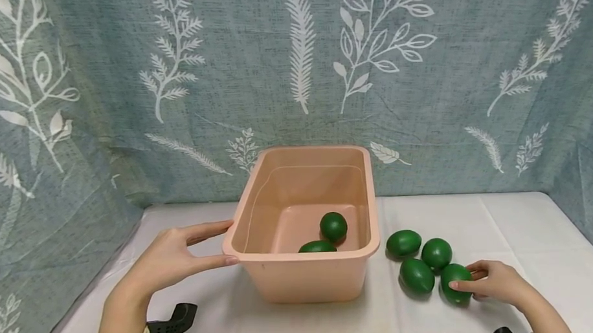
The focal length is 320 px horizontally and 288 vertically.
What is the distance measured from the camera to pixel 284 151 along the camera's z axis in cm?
69.2

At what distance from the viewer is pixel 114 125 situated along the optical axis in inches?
26.58

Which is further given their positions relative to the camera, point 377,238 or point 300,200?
point 300,200

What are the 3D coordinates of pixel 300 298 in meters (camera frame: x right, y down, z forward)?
(0.008, 0.241, 0.534)

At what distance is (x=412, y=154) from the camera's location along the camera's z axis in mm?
670

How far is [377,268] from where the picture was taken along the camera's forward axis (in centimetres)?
60.0

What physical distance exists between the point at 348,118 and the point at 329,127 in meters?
0.044

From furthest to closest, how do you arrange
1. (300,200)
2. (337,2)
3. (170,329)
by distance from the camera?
1. (300,200)
2. (337,2)
3. (170,329)

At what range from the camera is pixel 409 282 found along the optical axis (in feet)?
1.770

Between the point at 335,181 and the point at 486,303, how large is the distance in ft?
1.325

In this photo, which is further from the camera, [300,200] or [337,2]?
[300,200]

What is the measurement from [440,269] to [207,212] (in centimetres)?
53.4

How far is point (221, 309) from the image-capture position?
581 millimetres

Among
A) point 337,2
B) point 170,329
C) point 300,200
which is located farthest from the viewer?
point 300,200

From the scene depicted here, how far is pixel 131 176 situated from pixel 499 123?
78.7 cm

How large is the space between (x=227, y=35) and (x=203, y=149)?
25.7 cm

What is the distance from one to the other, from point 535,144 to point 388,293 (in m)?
0.483

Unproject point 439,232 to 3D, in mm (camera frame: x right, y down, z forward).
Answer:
(312, 161, 661)

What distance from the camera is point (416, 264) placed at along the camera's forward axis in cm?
55.2

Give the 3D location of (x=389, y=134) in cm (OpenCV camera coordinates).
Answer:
(19.5, -7.4, 64.8)

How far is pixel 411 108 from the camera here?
596 millimetres

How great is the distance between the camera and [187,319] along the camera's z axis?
0.444 meters

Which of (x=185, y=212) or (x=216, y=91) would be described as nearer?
(x=216, y=91)
